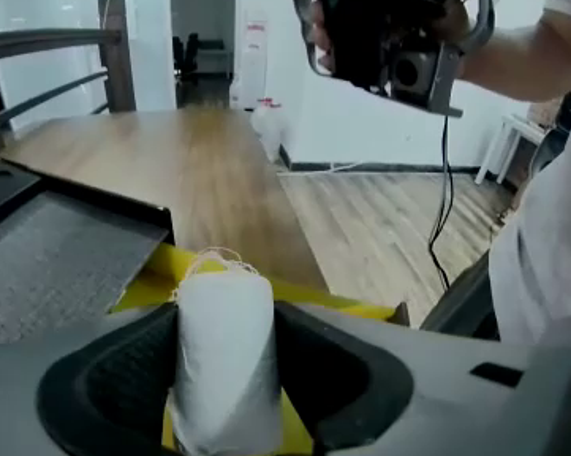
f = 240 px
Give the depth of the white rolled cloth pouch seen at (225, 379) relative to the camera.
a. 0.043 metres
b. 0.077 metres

b

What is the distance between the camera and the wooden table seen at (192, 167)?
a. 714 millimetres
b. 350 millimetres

b

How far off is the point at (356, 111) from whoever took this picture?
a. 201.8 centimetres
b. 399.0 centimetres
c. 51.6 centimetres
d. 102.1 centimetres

a

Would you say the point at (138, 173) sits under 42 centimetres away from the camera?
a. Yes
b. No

a

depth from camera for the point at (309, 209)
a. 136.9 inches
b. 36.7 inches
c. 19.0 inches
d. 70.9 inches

d

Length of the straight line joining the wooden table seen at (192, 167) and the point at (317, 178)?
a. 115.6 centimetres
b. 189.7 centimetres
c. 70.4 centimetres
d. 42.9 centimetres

b

